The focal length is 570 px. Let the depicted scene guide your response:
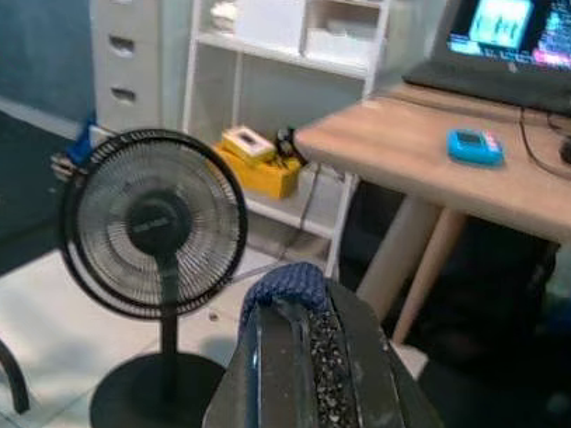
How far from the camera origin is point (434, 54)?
3.454ft

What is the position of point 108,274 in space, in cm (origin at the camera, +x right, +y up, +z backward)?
(-29.1, -10.0, -91.2)

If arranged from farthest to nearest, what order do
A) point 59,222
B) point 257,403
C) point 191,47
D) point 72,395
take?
point 191,47 > point 72,395 > point 59,222 > point 257,403

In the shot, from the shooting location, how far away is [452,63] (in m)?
1.02

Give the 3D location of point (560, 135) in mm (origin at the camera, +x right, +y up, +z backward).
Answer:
(354, 101, -762)

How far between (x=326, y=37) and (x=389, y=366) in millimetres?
1358

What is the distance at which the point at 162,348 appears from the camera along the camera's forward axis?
1052mm

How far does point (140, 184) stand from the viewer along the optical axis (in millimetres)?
913

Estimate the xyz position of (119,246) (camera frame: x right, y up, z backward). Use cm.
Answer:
(-27.4, -5.4, -91.9)

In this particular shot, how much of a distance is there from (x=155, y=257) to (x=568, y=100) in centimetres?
68.0

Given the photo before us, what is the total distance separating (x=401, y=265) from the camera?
2.395 feet

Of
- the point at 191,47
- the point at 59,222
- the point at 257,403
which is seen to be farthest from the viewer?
the point at 191,47

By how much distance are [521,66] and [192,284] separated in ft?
2.18

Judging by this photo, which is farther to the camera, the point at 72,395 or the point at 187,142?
the point at 72,395

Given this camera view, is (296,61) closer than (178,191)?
No

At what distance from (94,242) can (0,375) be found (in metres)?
0.48

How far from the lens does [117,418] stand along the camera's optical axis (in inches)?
41.98

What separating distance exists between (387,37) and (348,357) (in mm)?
1306

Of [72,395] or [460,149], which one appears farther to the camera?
[72,395]

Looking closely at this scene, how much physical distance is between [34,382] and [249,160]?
75.0 cm

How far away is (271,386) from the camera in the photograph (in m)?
0.08

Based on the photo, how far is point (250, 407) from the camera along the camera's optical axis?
73 millimetres

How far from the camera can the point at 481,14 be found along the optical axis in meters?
1.04
